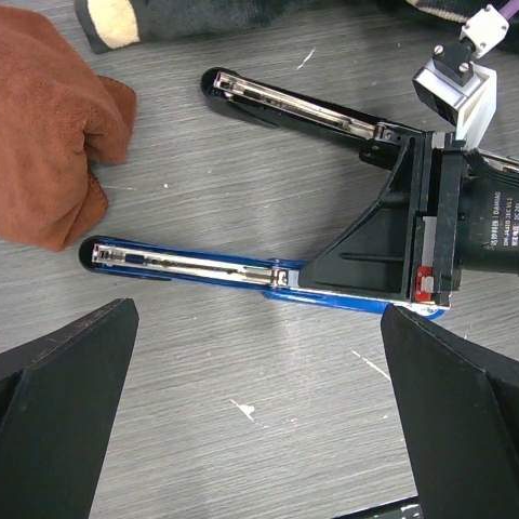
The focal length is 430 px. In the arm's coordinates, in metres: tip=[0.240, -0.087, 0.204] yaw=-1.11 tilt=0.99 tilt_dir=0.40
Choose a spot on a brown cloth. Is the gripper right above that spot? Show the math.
Brown cloth: pixel (17, 114)
Going straight down, the gripper lands at: (237, 307)
Error right in the picture: about -0.134 m
Error up in the picture: about 0.111 m
Picture right, in the arm's axes = (cos(yaw), sin(yaw)) = (cos(-1.11), sin(-1.11)) = (0.445, -0.896)
Picture up, in the arm's axes = (-sin(yaw), cos(yaw)) = (0.896, 0.445)
Move = error right * picture right + error up * picture up = -0.134 * (0.445, -0.896) + 0.111 * (0.896, 0.445) = (0.040, 0.169) m
Goal = tip + move = (0.240, -0.087) + (0.040, 0.169) = (0.280, 0.082) m
Distance to move = sqrt(0.040^2 + 0.169^2) = 0.174 m
Lined up (within 0.02 m)? 0.174 >= 0.02, so no
